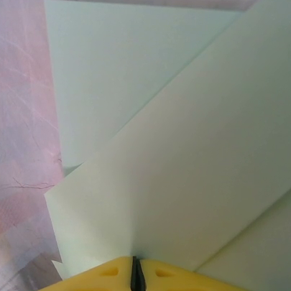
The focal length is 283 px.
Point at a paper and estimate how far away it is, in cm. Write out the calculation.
Location: (211, 134)
Edges: (173, 79), (277, 199)
Apparent span = √((277 − 173)² + (199 − 79)²) = 159 px
True span ≈ 3.1 cm
Depth = focal length × true span ÷ apparent span = 283 × 3.1 ÷ 159 = 5.5 cm
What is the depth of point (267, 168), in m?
0.053
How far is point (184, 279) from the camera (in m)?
0.072
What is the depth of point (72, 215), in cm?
10.6
